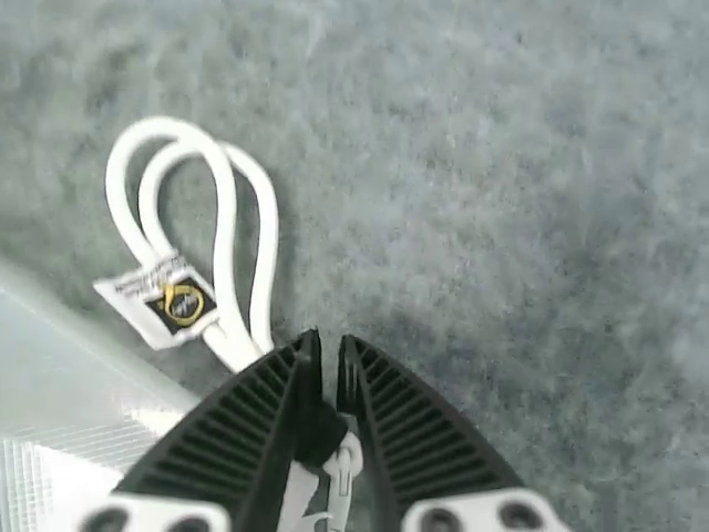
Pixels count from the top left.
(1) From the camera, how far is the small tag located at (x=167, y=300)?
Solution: Around 15.0 centimetres.
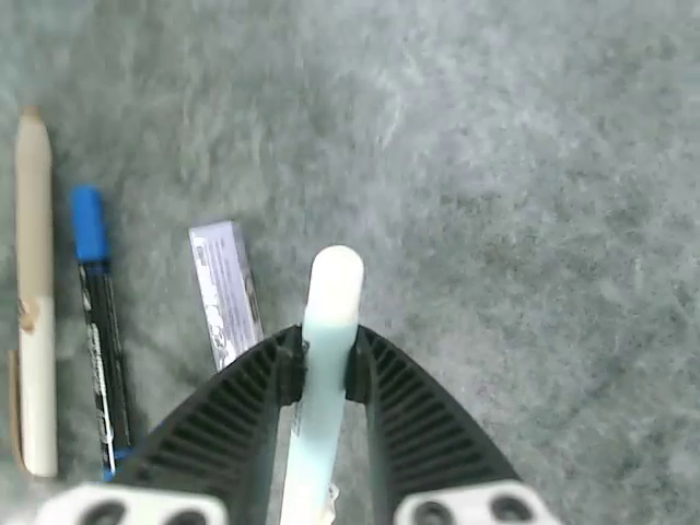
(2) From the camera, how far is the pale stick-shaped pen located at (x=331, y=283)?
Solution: Around 12.3 centimetres.
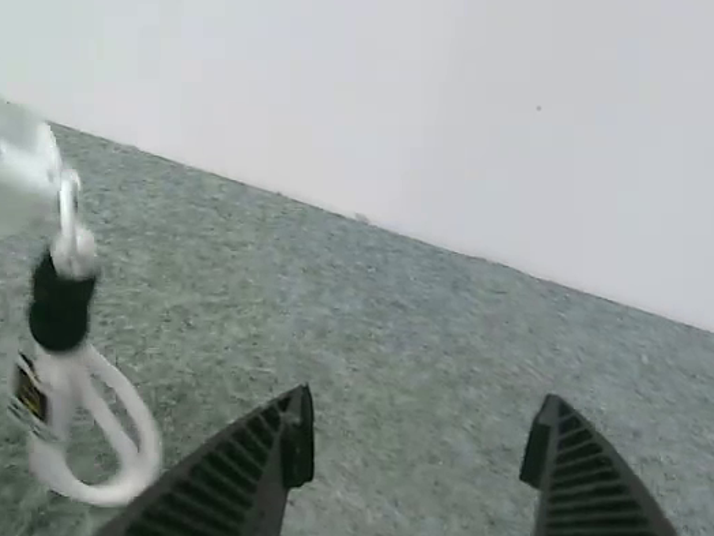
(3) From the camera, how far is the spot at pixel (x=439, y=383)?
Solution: Around 35.1 centimetres.
